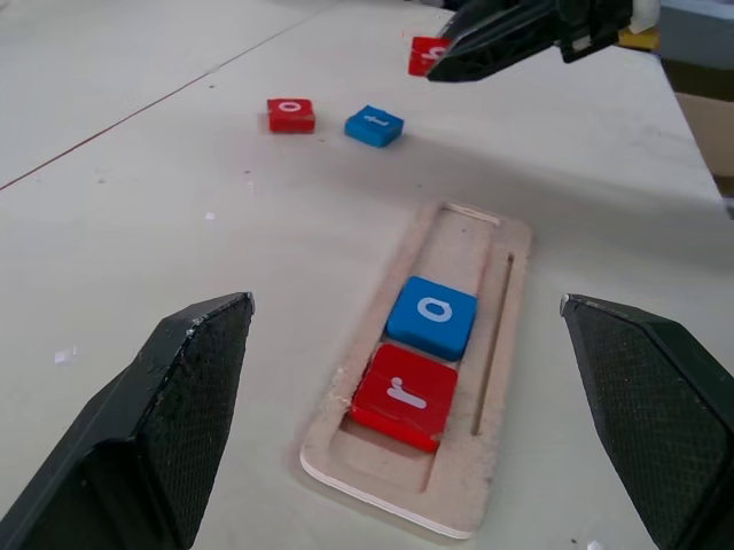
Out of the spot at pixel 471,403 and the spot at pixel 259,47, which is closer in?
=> The spot at pixel 471,403.
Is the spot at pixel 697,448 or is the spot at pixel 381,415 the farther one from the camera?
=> The spot at pixel 381,415 is the more distant one.
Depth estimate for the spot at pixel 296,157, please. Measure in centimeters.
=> Roughly 25.8 centimetres.
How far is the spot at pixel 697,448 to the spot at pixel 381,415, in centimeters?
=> About 9.2 centimetres, straight-line.
